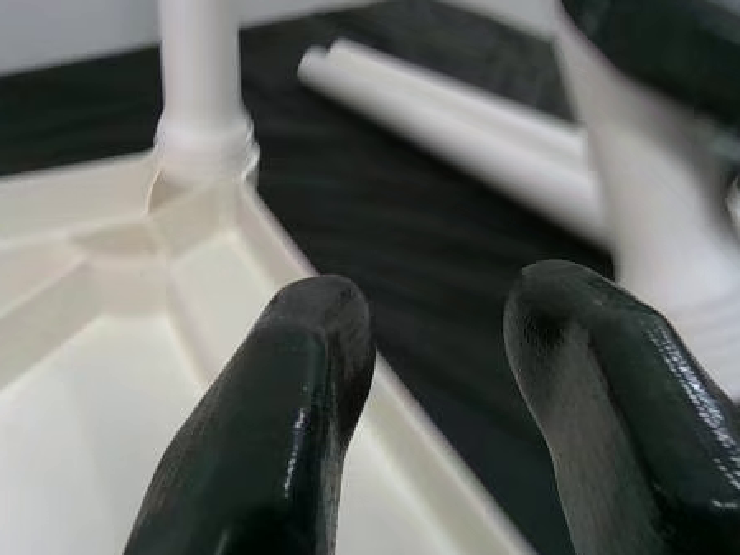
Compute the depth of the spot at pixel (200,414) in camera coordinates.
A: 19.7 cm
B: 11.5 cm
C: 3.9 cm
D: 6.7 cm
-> D: 6.7 cm
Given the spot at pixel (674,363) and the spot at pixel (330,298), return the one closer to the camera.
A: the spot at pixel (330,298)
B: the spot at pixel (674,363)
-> B: the spot at pixel (674,363)
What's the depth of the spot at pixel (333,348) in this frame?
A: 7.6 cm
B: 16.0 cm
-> A: 7.6 cm
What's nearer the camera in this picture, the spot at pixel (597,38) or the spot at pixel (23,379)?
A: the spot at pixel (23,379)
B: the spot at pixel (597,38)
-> B: the spot at pixel (597,38)
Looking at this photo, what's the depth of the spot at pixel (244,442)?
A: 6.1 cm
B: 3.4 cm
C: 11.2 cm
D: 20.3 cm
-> A: 6.1 cm
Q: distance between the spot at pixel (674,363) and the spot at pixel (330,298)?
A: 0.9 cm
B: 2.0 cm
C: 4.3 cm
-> C: 4.3 cm
